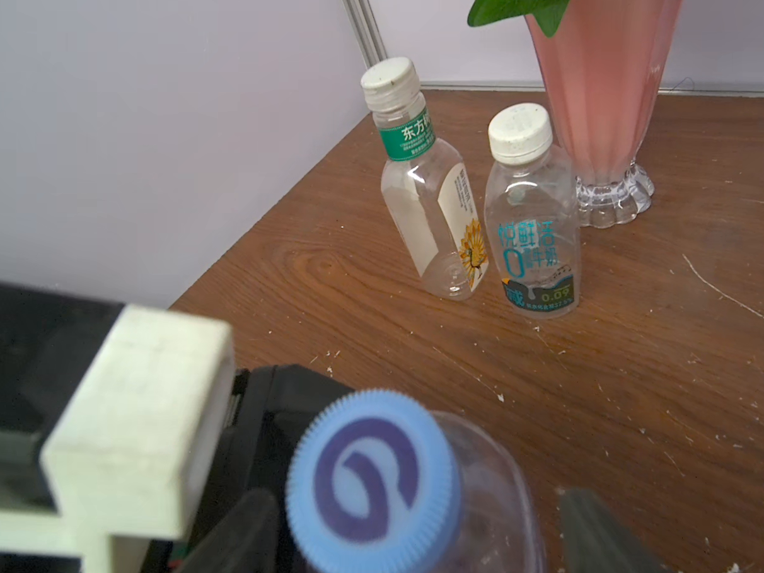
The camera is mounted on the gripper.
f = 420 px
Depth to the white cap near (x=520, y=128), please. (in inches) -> Roughly 11.2 in.
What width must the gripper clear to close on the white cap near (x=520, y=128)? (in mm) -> Roughly 39 mm.
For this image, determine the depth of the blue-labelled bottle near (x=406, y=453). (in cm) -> Roughly 7.3 cm.
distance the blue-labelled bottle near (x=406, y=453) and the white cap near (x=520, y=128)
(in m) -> Roughly 0.254 m.
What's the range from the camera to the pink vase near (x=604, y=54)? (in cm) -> Roughly 30.1 cm.
